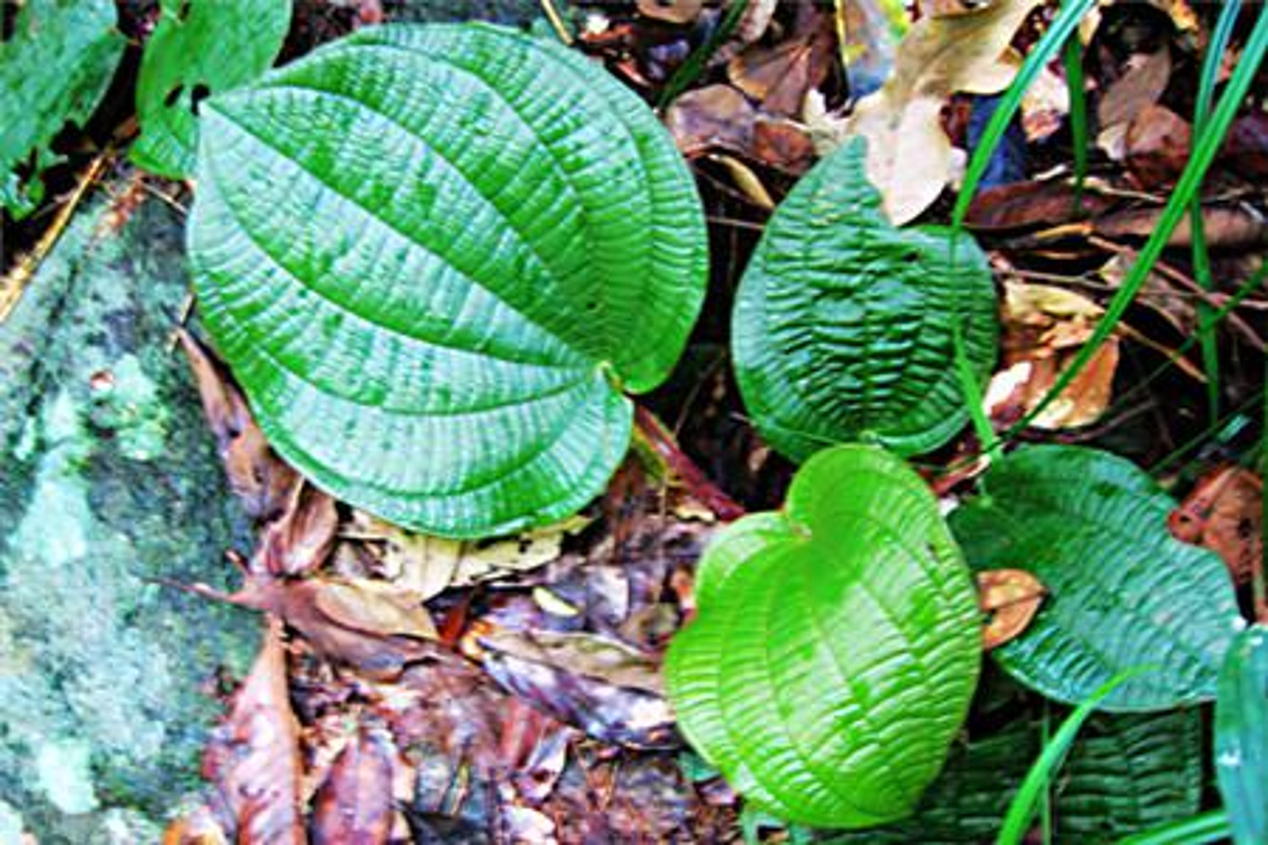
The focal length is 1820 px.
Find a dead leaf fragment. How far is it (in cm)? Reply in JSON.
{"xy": [1049, 356], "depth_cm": 51.6}
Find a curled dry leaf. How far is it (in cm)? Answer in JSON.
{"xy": [342, 618], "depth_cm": 51.7}
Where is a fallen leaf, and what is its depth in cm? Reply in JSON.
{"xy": [238, 437], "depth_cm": 52.2}
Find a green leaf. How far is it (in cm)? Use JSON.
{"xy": [443, 268], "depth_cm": 48.1}
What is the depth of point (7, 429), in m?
0.522
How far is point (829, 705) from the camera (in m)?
0.438
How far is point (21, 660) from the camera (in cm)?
51.3
